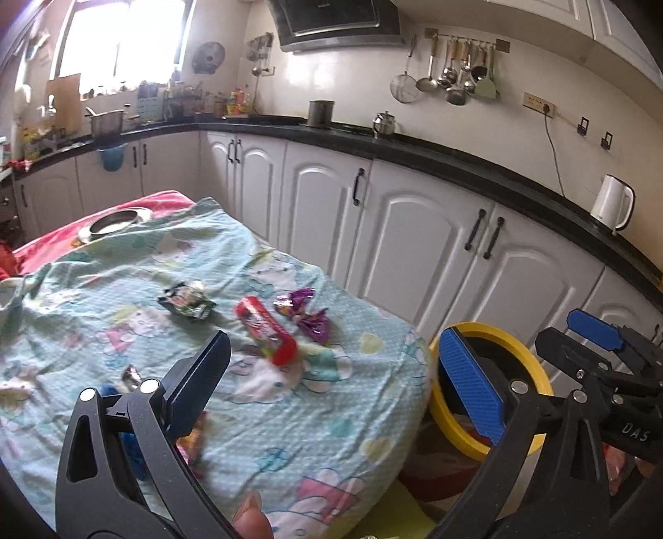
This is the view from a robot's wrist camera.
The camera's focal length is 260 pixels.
(1) Depth comparison between the steel bowl @ (113, 219) and the red wrapper @ (267, 329): which is farther?
(A) the steel bowl
(B) the red wrapper
Solution: (A) the steel bowl
(2) does the dark green packet @ (186, 300) exceed 44 cm in distance from the camera
(A) Yes
(B) No
Solution: (B) No
(3) Depth reading at the purple wrapper @ (305, 318)?
(A) 16 cm
(B) 30 cm
Solution: (B) 30 cm
(4) Which of pixel (355, 429) and pixel (191, 72) is at the front, depth-wise?
(A) pixel (355, 429)
(B) pixel (191, 72)
Solution: (A) pixel (355, 429)
(5) which one closer to camera, pixel (305, 279) or pixel (366, 96)?
(A) pixel (305, 279)
(B) pixel (366, 96)
Solution: (A) pixel (305, 279)
(6) What's the depth of pixel (194, 459) in this frame?
(A) 9 cm
(B) 14 cm
(C) 22 cm
Solution: (B) 14 cm
(7) What's the camera's distance to pixel (363, 370)?
(A) 15 cm
(B) 26 cm
Solution: (B) 26 cm
(8) What's the range from the camera to pixel (489, 258)?
(A) 62 cm
(B) 36 cm
Solution: (A) 62 cm
